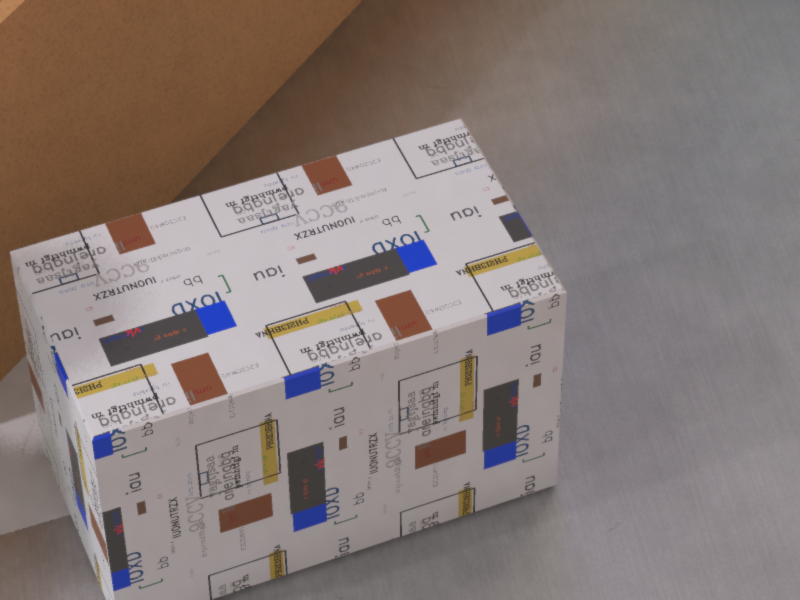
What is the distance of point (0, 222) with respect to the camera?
0.760m

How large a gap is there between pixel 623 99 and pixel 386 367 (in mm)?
199

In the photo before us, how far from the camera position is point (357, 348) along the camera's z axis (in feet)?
2.287

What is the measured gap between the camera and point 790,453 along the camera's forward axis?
77.7 cm

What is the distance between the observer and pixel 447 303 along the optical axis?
0.707m

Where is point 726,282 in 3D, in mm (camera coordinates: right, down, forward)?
(95, -5, 820)

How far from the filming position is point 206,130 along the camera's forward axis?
2.769ft

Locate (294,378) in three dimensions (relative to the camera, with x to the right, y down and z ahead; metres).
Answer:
(-0.026, 0.019, 0.692)

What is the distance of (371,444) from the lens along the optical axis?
723 mm

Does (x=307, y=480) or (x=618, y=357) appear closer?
(x=307, y=480)

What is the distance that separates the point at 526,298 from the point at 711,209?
14.7 centimetres

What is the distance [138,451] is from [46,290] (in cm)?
5.2

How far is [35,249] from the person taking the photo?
0.720 m

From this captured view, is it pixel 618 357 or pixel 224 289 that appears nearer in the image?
pixel 224 289

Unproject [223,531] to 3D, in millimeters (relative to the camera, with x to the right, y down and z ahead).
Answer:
(-46, 60, 725)

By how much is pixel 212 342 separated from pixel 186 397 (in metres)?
0.019

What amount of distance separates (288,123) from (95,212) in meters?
0.086

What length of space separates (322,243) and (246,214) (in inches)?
0.88

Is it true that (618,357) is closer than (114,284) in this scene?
No

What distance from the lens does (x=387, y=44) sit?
888 mm

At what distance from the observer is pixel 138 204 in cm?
82.5
